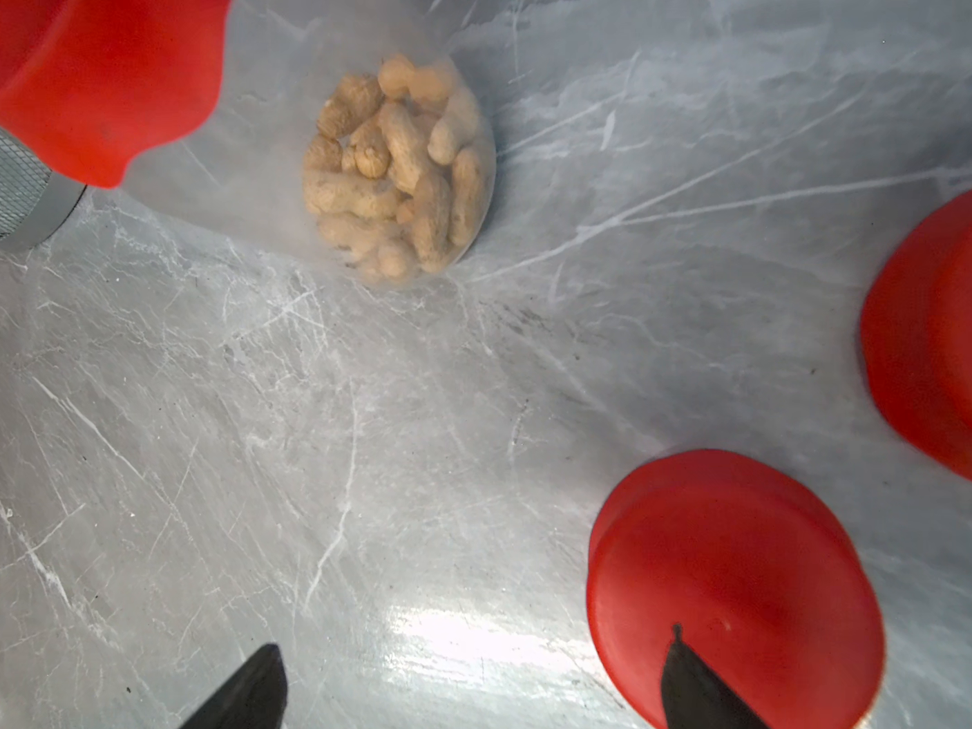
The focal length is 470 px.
Prompt: Aligning with the red lid at (720,551). Lateral correction? Vertical correction in cm? Return JSON. Count right and up as positive.
Response: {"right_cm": 5.9, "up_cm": 0.9}

Prompt: How far to go forward till I'm level with the red lid at (720,551) in cm? Return JSON.
Response: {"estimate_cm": 2.3}

